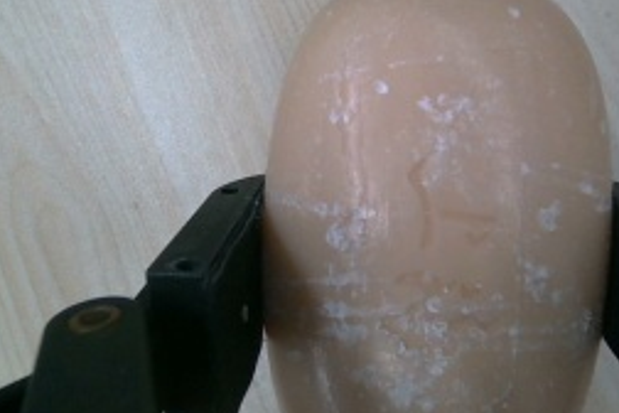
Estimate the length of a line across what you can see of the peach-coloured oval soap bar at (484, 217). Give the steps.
Actual size ≈ 5.1 cm
Opposite edges: (266, 217), (607, 217)
Apparent size = 607 - 266 = 341 px
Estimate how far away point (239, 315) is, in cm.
7.6
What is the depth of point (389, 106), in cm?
7.3
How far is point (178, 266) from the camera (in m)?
0.068
